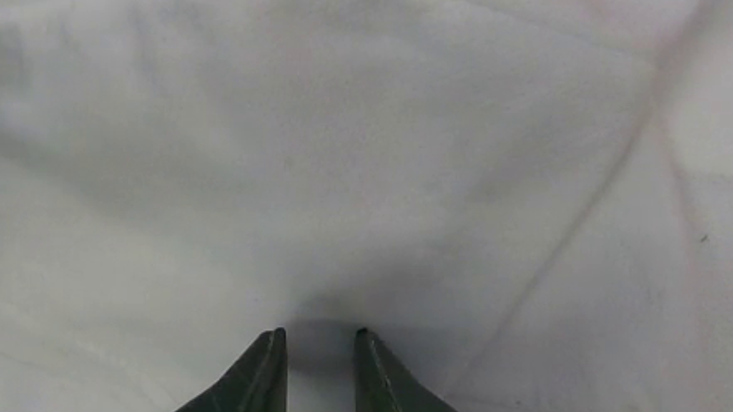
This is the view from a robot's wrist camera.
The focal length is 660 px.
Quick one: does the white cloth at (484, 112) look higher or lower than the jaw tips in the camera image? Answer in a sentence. The white cloth at (484, 112) is higher in the camera image.
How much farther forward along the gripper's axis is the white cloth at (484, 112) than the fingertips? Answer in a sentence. The fingertips would draw level with the white cloth at (484, 112) after a forward move of 0.024 m.
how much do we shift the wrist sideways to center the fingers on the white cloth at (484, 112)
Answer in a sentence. Seen from the wrist camera, the white cloth at (484, 112) is offset from the fingertips by 0.032 m right.
